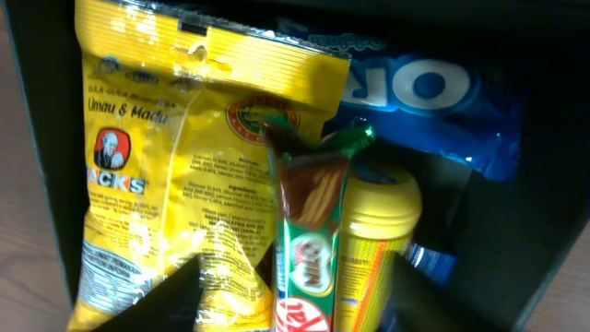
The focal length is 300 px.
**Question:** What side-to-side motion aligns the claw with the yellow packet at (191,74)? Measure in cm. Reply in plain English.
**Answer:** I'd say 4 cm left.

**Question:** For the blue packet at (435,109), what's the left/right correction for the gripper? Measure in cm. Reply in plain English.
**Answer:** It comes to 6 cm right.

**Question:** Sighting down the gripper, is the green packet at (308,166) within 4.7 cm of that line? True or false?
**Answer:** true

